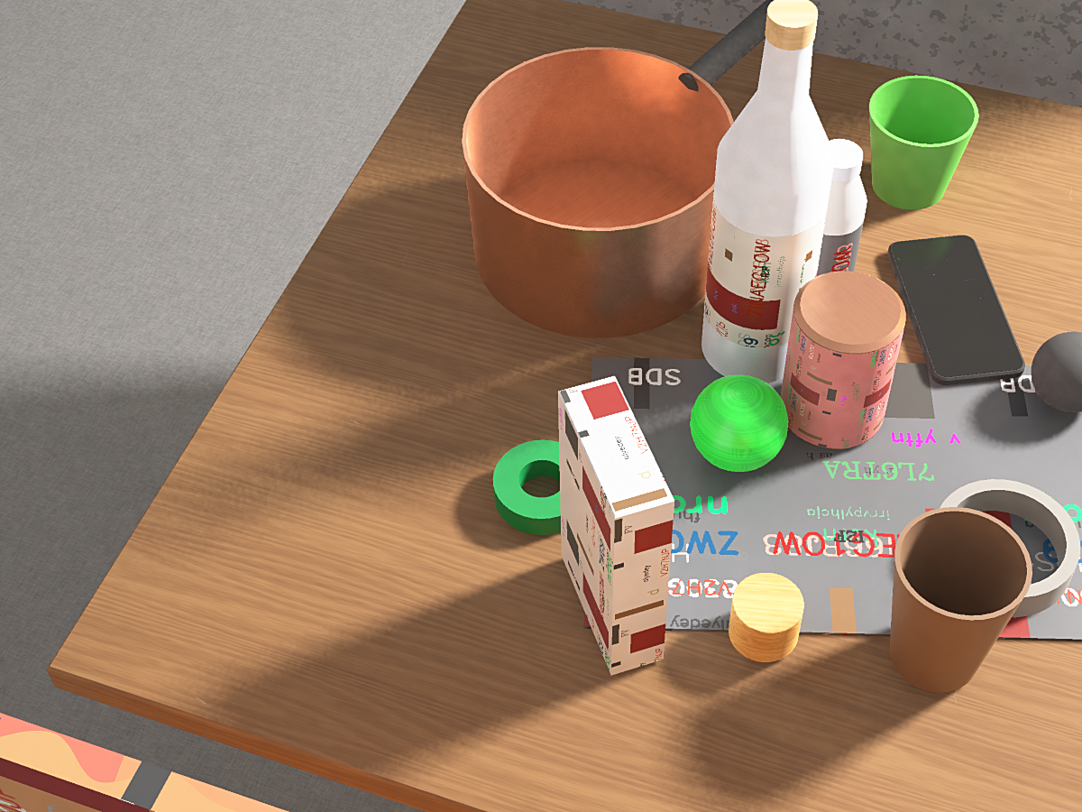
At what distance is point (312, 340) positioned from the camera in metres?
1.226

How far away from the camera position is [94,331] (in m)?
2.193

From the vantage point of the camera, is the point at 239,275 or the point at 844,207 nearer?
the point at 844,207

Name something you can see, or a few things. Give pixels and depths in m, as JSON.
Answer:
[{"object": "bottle", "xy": [767, 206], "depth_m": 1.049}, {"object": "box", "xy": [614, 523], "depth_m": 0.907}]

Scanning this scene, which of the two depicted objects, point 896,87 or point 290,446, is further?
point 896,87

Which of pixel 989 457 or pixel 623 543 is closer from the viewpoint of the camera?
pixel 623 543

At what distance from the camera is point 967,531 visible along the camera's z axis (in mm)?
993

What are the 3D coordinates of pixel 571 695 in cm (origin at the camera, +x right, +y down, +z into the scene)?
(1.9, 18.2, 103.2)

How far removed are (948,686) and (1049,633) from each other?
8.5 centimetres

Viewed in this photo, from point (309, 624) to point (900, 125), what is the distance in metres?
0.621

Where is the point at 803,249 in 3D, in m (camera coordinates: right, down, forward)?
(0.175, -0.104, 1.087)

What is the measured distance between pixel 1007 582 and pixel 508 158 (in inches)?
20.93

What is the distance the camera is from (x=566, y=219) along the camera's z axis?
4.250 ft

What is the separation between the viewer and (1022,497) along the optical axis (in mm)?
1092

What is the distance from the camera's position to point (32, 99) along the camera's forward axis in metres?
2.498

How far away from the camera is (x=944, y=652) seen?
975 millimetres

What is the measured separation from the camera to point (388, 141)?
136.5cm
